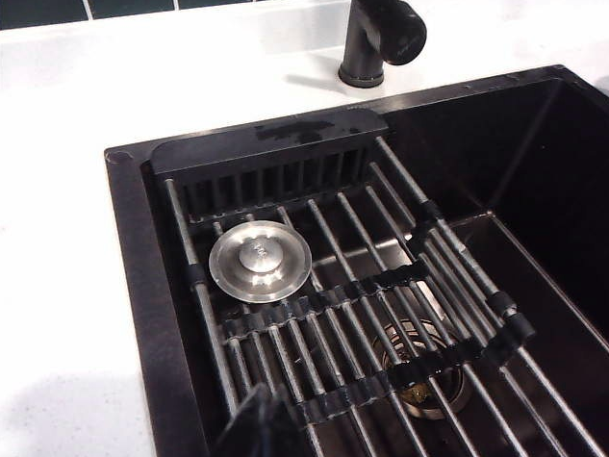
(1) For this image, determine the depth of pixel (296,99).
Options: 17.2 in | 49.7 in | 10.1 in | 29.2 in
Solution: 17.2 in
(2) What distance separates pixel (10,303) from the camera?
Options: 3.5 in | 6.1 in | 10.6 in | 2.0 in
Solution: 10.6 in
(3) I'm trying to tell which is farther from the camera, pixel (58,253) or pixel (472,434).
Options: pixel (58,253) | pixel (472,434)
Solution: pixel (472,434)
